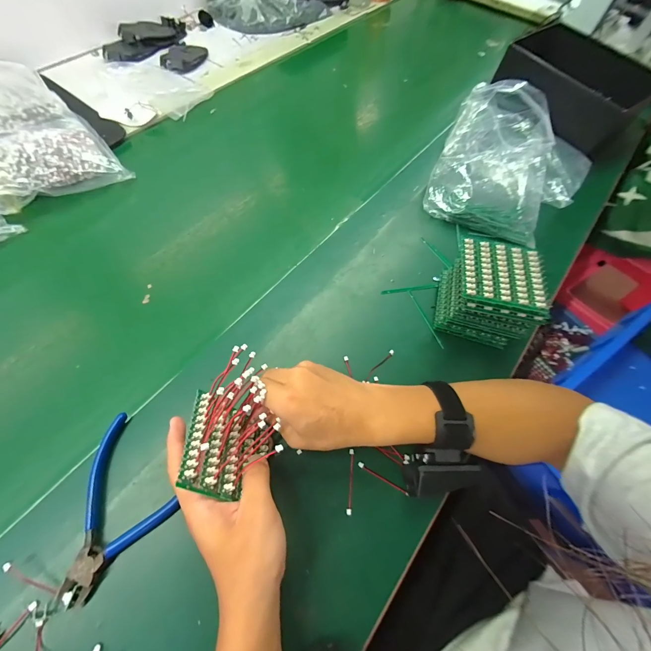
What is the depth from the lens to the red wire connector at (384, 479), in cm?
30.7
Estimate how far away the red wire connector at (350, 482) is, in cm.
30.4
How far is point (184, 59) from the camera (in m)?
0.627
